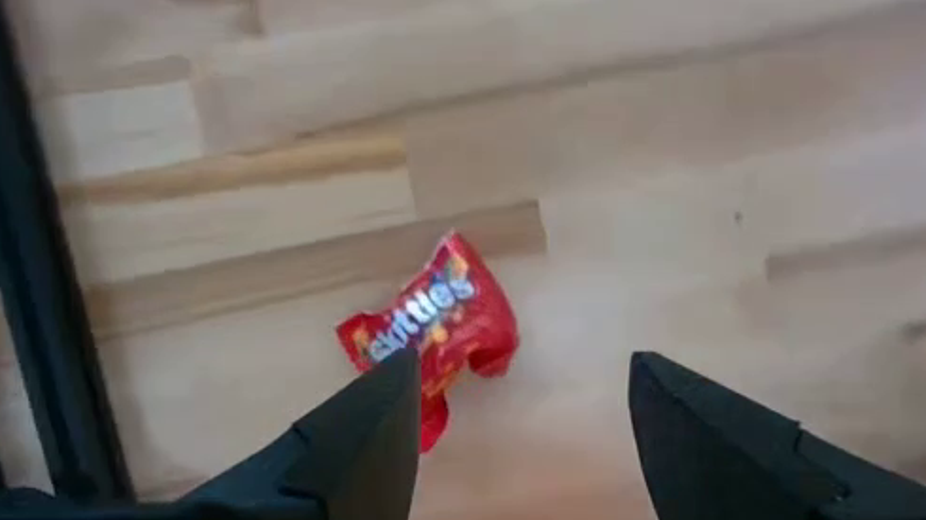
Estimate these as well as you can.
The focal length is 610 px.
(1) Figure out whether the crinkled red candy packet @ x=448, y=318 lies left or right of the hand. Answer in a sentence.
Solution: The crinkled red candy packet @ x=448, y=318 is positioned to the gripper's left.
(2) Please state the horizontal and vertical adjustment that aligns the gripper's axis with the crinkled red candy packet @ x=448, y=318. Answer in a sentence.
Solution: In gripper coordinates, pointing the fingers straight at the crinkled red candy packet @ x=448, y=318 calls for a shift of 2.0 centimetres to the left and 4.7 centimetres down.
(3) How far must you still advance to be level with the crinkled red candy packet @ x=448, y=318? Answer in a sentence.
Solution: Depth-wise, along the approach, the crinkled red candy packet @ x=448, y=318 lies in front of the fingers by 12.9 centimetres.
